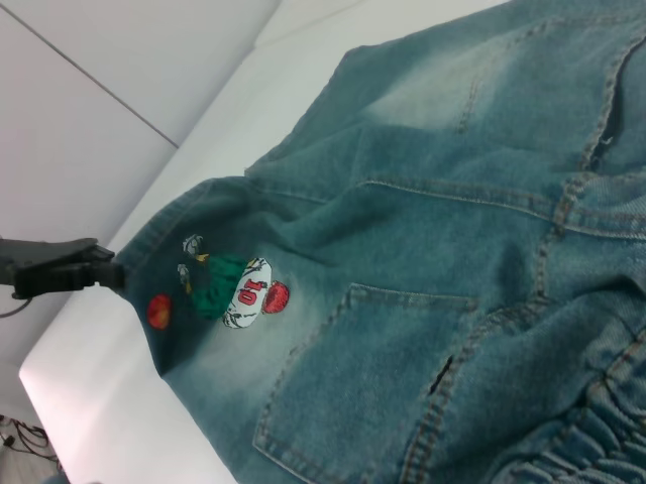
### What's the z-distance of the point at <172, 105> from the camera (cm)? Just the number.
94.5

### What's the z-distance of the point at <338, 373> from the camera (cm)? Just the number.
34.7

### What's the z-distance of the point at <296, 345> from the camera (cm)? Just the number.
39.8

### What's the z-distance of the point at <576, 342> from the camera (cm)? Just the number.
23.8

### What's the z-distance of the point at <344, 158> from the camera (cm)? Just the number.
45.2

